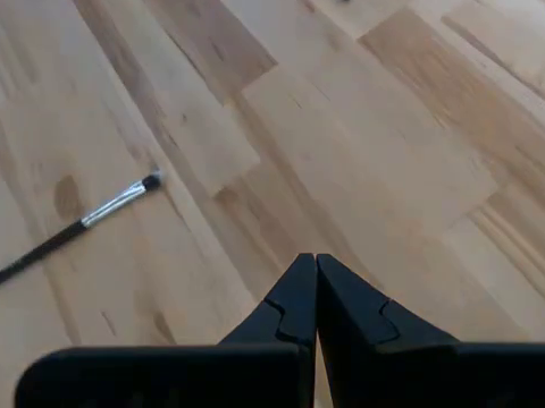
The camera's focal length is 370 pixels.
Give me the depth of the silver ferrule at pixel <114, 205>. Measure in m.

about 0.216 metres

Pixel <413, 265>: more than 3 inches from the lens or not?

yes

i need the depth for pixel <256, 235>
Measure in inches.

about 7.5 inches

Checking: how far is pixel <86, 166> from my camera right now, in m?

about 0.234 metres

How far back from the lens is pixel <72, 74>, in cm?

about 26.7 centimetres

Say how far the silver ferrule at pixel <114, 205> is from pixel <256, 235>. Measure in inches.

about 3.5 inches

